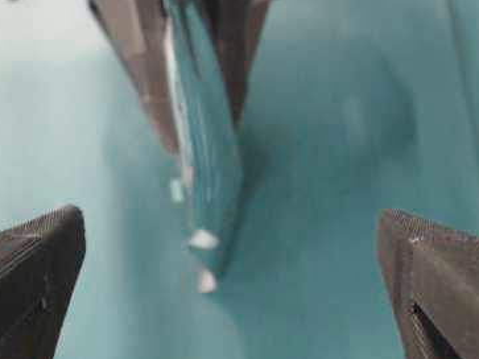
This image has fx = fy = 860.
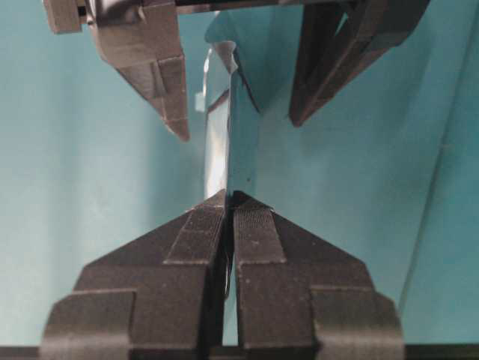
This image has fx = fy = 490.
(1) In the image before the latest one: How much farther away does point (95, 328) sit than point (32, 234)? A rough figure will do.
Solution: 28 cm
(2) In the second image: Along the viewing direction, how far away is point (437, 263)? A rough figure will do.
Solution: 35 cm
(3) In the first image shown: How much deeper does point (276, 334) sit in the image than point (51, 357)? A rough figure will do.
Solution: 27 cm
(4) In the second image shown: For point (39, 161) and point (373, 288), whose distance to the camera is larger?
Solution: Point (39, 161)
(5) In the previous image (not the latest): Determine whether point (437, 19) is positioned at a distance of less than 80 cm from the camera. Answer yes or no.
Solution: Yes
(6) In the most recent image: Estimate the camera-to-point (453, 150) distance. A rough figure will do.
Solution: 31 cm
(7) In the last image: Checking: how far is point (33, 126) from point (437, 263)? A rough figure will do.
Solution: 29 cm
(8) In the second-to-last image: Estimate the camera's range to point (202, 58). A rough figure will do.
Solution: 30 cm
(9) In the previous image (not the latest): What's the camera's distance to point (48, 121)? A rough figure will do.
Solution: 44 cm
